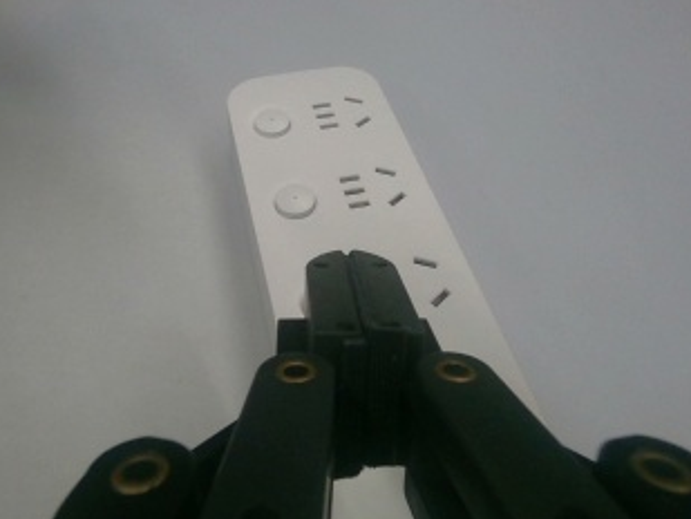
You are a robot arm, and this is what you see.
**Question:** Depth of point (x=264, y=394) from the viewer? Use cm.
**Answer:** ~6.4 centimeters

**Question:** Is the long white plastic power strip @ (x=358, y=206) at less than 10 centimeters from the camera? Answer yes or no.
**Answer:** No

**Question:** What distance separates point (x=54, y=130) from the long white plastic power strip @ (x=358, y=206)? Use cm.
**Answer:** ~16.5 centimeters

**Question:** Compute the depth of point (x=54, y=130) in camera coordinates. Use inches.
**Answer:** ~9.0 inches

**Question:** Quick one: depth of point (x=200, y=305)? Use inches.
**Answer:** ~7.3 inches

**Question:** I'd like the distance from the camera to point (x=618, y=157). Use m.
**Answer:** ~0.254 meters

